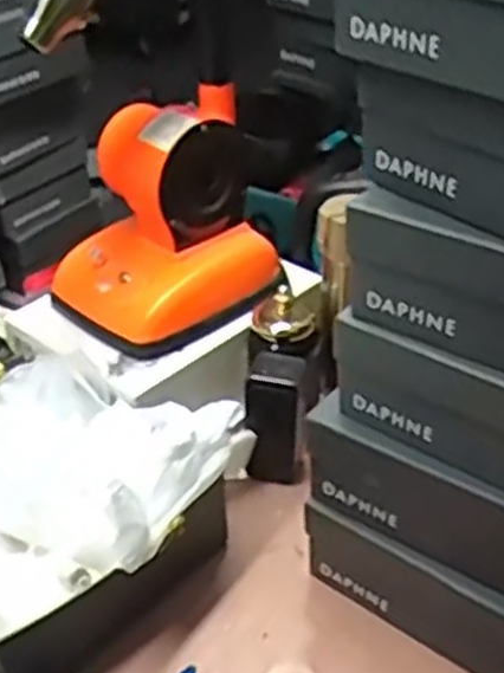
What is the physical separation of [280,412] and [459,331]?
0.29 metres

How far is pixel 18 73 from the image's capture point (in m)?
1.08

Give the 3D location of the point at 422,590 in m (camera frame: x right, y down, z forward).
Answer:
(0.140, 0.208, 0.754)

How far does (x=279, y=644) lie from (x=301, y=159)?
24.81 inches

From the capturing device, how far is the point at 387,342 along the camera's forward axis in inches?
26.76

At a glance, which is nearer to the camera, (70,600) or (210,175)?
(70,600)

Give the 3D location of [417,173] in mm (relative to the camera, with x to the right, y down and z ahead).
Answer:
(111, -110, 629)

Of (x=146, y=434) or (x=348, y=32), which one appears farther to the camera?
(x=146, y=434)

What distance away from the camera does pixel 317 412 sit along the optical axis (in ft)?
2.48

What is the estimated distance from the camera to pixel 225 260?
971mm

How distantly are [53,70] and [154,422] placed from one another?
503 mm

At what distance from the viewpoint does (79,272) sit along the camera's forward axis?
98.7 cm

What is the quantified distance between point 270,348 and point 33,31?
0.37 metres

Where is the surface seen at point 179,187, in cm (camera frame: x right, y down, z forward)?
(-7.3, -14.9, 93.8)

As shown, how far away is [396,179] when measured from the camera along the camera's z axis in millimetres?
646

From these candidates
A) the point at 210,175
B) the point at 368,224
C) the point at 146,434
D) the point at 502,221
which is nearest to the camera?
the point at 502,221

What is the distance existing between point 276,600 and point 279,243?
480 millimetres

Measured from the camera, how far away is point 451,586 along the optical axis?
732mm

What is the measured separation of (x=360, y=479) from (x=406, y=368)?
12.3 centimetres

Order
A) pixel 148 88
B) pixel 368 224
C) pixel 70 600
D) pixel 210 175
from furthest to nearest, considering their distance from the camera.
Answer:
1. pixel 148 88
2. pixel 210 175
3. pixel 70 600
4. pixel 368 224

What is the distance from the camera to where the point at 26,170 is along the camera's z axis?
3.852 ft

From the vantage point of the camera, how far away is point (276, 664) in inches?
30.55

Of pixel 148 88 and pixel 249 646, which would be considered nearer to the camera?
pixel 249 646
